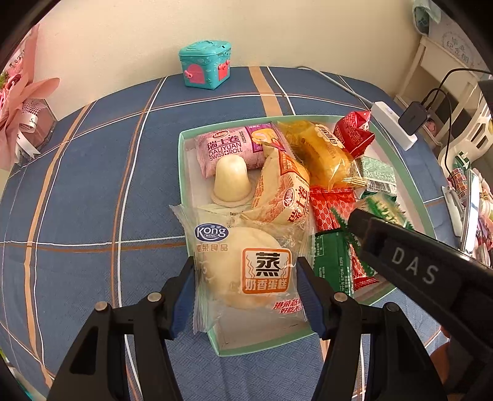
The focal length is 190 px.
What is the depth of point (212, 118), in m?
0.251
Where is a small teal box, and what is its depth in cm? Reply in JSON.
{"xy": [205, 63], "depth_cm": 24.3}
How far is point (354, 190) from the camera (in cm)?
19.8
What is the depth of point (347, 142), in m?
0.188
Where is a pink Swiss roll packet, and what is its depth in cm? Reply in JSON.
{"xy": [230, 148], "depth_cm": 18.5}
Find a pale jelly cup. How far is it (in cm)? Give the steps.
Location: (231, 179)
Opposite edges: (231, 206), (238, 154)
Apparent span = √((238 − 231)² + (206 − 154)²) = 52 px
Actual span ≈ 5.0 cm
Depth = focal length × actual span ÷ apparent span = 190 × 5.0 ÷ 52 = 18.3 cm
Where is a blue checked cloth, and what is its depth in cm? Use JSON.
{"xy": [92, 185], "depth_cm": 20.5}
